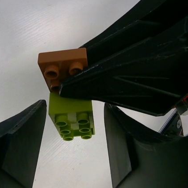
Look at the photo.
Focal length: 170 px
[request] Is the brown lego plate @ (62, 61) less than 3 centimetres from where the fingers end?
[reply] nope
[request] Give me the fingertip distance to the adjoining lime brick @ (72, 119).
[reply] ~2.7 centimetres
